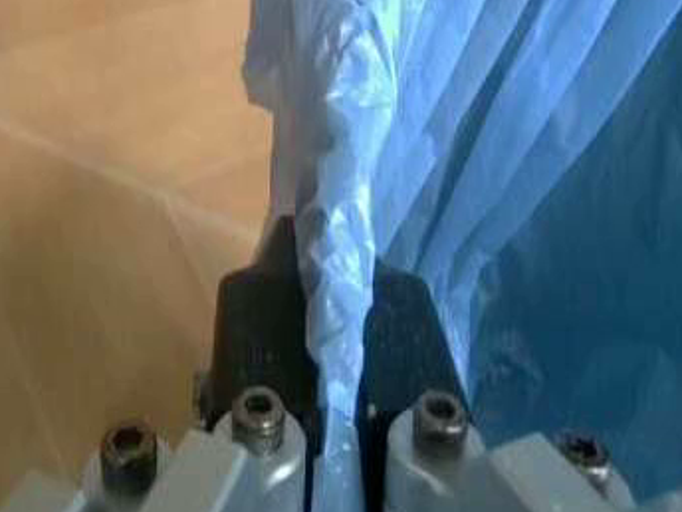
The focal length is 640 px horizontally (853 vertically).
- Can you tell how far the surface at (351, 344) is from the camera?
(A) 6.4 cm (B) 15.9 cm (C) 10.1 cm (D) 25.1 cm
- C
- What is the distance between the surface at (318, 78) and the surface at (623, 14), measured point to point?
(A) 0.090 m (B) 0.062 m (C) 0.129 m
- C
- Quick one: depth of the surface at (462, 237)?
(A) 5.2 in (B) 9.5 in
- B
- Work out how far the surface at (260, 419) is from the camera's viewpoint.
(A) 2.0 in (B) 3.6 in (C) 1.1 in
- B
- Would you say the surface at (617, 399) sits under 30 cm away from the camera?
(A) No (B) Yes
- B
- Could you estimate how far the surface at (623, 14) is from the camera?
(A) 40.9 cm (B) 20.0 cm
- B
